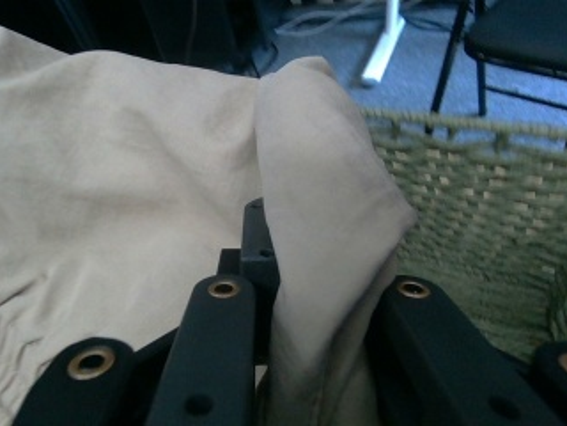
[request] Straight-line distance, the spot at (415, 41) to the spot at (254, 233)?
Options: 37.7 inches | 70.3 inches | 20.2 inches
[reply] 70.3 inches
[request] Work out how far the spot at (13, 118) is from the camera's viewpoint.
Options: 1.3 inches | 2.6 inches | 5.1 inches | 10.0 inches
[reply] 5.1 inches
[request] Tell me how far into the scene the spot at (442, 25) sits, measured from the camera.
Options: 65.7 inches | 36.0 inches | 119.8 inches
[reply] 65.7 inches
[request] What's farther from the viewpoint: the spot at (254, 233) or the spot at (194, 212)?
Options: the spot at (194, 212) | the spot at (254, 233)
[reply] the spot at (194, 212)
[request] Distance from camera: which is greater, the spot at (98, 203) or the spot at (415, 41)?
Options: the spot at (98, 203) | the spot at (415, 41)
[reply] the spot at (415, 41)
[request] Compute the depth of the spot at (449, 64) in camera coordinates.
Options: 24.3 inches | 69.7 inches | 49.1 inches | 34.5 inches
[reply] 34.5 inches
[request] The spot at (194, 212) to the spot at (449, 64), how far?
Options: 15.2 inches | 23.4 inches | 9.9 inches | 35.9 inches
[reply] 35.9 inches
